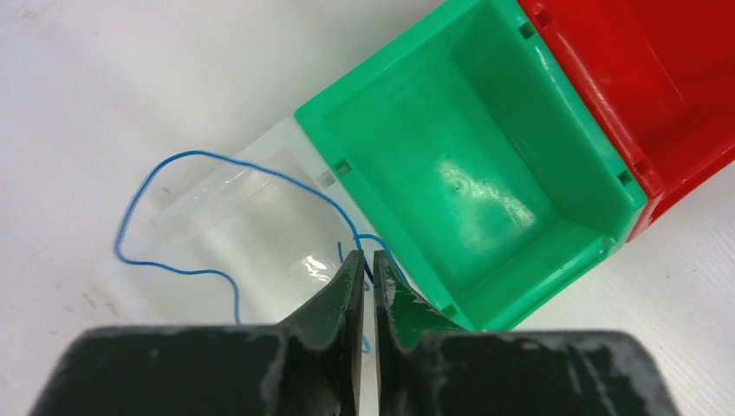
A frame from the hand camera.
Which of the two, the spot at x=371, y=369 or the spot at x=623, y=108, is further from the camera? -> Farther: the spot at x=623, y=108
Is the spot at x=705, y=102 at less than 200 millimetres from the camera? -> No.
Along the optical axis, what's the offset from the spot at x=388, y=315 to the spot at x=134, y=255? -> 170 millimetres more distance.
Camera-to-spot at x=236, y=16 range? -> The depth is 246 millimetres.
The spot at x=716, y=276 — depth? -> 278 millimetres from the camera.
